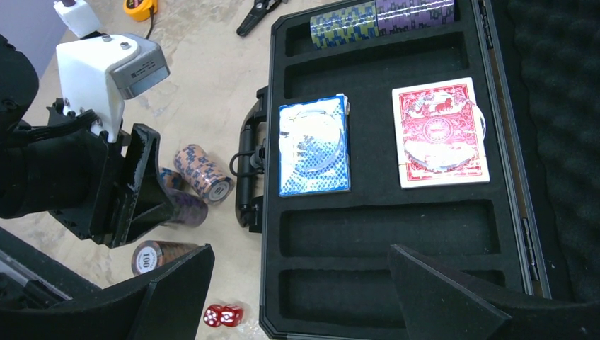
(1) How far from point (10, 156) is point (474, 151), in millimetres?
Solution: approximately 309 millimetres
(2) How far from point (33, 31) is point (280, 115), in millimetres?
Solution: approximately 593 millimetres
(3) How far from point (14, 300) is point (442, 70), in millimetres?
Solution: approximately 609 millimetres
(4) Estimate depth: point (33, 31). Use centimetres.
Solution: approximately 57.0 centimetres
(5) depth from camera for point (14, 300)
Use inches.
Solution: approximately 16.4 inches
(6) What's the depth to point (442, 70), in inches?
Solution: approximately 11.5 inches
